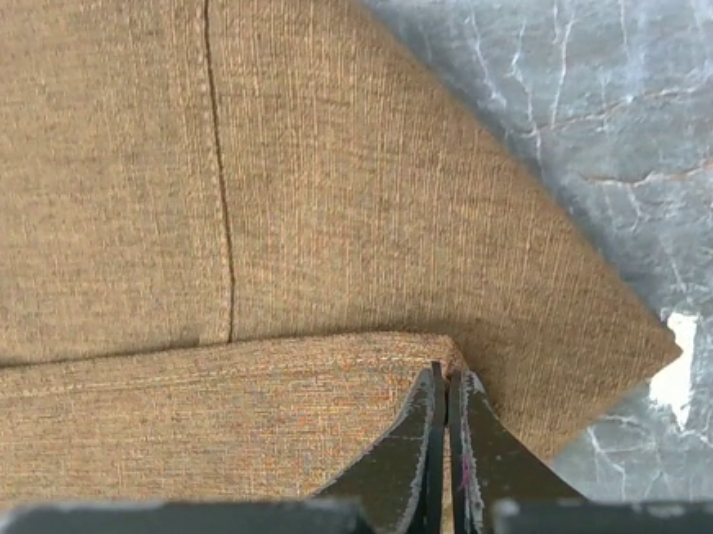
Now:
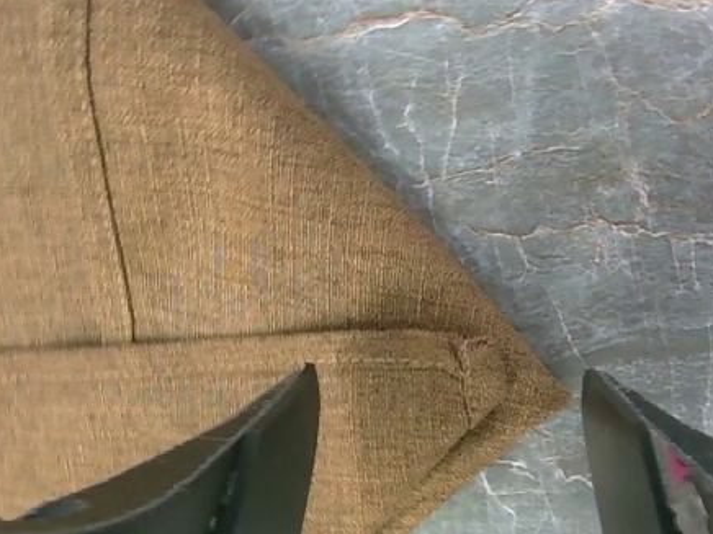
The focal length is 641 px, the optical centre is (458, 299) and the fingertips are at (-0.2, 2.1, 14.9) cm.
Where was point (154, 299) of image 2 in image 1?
[255, 258]
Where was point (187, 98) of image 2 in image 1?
[300, 48]
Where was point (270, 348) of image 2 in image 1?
[371, 304]
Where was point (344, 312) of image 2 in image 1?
[448, 264]
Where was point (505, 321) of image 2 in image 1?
[613, 272]
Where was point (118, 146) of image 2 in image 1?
[230, 99]
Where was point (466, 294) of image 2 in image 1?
[575, 243]
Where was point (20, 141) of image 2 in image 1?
[125, 109]
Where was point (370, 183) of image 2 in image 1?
[478, 131]
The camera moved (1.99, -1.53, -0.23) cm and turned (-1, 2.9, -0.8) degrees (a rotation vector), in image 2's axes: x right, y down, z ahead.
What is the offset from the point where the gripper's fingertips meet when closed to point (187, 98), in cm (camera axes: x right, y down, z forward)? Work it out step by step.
In image 1: (300, 48)
Lens distortion: small
Corrected for the turn = (300, 48) rotated by (1, -2.9, 0.8) degrees = (268, 29)
Parallax in x = 268 − 187 = 81 px
Pixels from centre = 268 − 458 = -190 px
Depth = (focal length × move right − pixels from centre × move ahead) ÷ parallax = (641 × 1.99 − (-190) × (-0.23)) ÷ 81 = (1275.59 − 43.7) ÷ 81 = 1231.89 ÷ 81 = 15.2 cm
Right of the camera = (x − centre x) × depth ÷ focal length = (187 − 458) × 15.2 ÷ 641 = -6.4 cm
Down from the camera = (y − centre y) × depth ÷ focal length = (98 − 299) × 15.2 ÷ 641 = -4.8 cm
Offset = (right, down, depth) − fingertips = (-6.4, -4.8, 15.2) − (-0.2, 2.1, 14.9) = (-6.2, -6.9, 0.3) cm
Between the fingers? no
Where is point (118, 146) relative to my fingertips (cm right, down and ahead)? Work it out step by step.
In image 1: (230, 99)
Lens distortion: small
Corrected for the turn = (230, 99) rotated by (1, -2.9, 0.8) degrees = (194, 79)
Parallax in x = 194 − 118 = 76 px
Pixels from centre = 194 − 458 = -264 px
Depth = (focal length × move right − pixels from centre × move ahead) ÷ parallax = (641 × 1.99 − (-264) × (-0.23)) ÷ 76 = (1275.59 − 60.72) ÷ 76 = 1214.87 ÷ 76 = 16.0 cm
Right of the camera = (x − centre x) × depth ÷ focal length = (118 − 458) × 16.0 ÷ 641 = -8.5 cm
Down from the camera = (y − centre y) × depth ÷ focal length = (146 − 299) × 16.0 ÷ 641 = -3.8 cm
Offset = (right, down, depth) − fingertips = (-8.5, -3.8, 16.0) − (-0.2, 2.1, 14.9) = (-8.3, -5.9, 1.1) cm
Between the fingers? no
